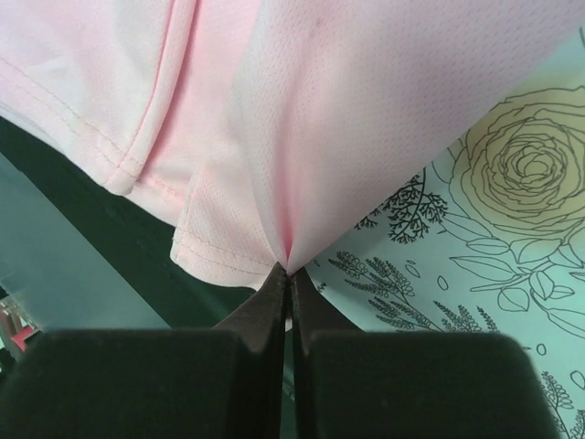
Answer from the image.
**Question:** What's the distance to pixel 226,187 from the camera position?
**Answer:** 13.8 cm

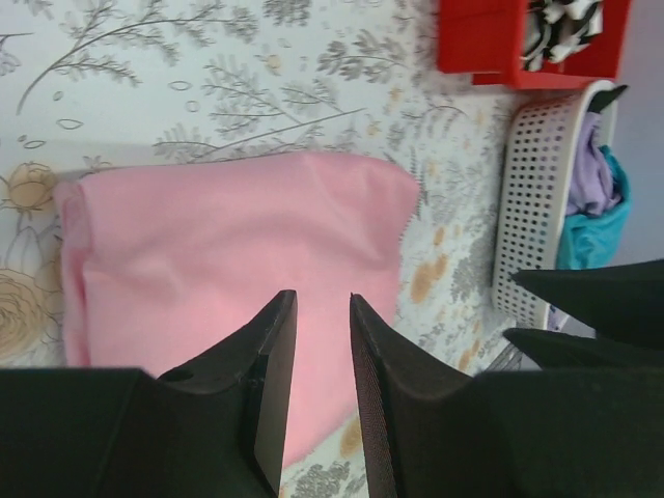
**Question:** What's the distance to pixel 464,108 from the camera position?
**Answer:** 43.0 cm

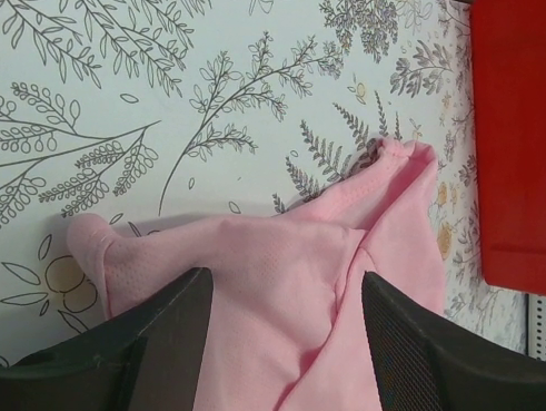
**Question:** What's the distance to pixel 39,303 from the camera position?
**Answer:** 11.5 cm

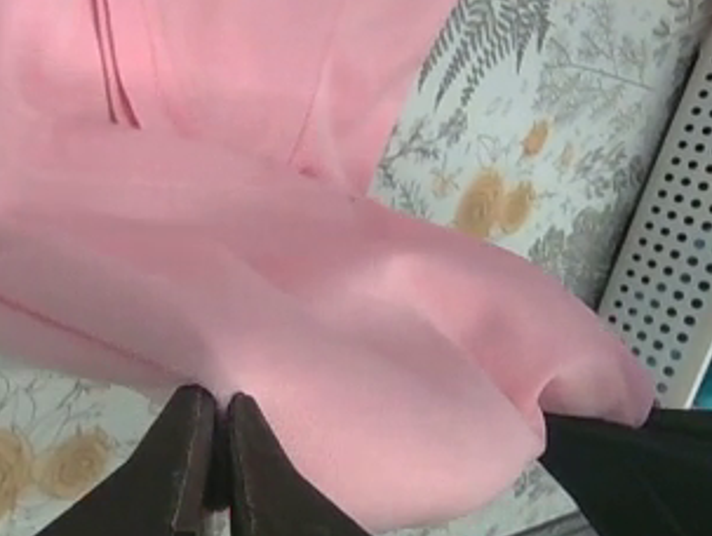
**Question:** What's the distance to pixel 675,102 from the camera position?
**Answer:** 64.2 cm

